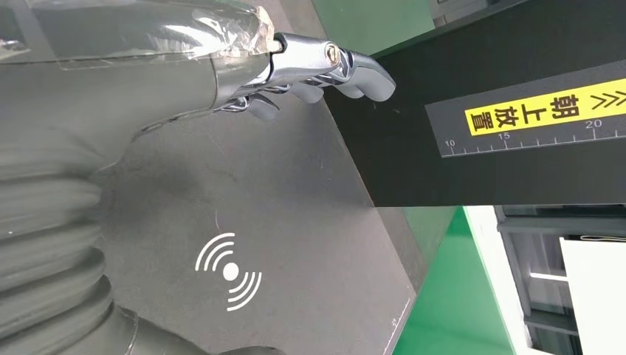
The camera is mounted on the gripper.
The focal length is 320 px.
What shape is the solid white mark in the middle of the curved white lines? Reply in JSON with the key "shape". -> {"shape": "circle"}
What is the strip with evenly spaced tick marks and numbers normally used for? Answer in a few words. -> Measuring lengths
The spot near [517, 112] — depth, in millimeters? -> 213 mm.
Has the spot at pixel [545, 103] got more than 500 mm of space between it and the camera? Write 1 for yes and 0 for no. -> 0
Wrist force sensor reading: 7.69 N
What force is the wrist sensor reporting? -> The wrist sensor is reporting a force of 7.69 N.
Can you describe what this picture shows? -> A grey robot arm with a shiny metallic hand reaches over a grey surface beside a dark panel with a yellow label, with green areas in the background.
